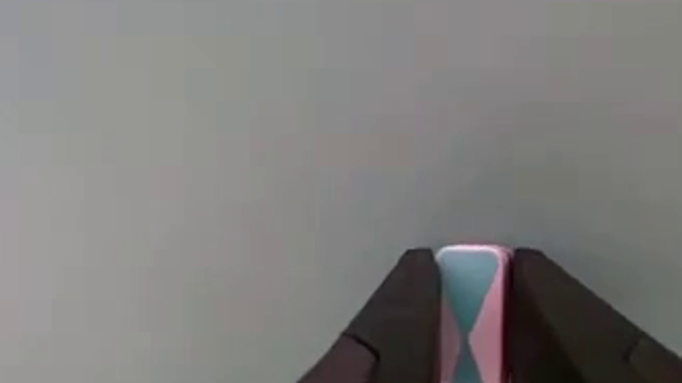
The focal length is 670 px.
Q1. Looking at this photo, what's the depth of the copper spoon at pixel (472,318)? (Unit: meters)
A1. approx. 0.097 m

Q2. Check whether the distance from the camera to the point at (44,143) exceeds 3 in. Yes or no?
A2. yes

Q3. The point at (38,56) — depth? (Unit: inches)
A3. approx. 4.9 in

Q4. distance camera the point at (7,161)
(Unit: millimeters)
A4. approx. 126 mm

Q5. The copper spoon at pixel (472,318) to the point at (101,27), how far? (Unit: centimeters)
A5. approx. 8.1 cm

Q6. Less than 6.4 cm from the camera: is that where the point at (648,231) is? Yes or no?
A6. no

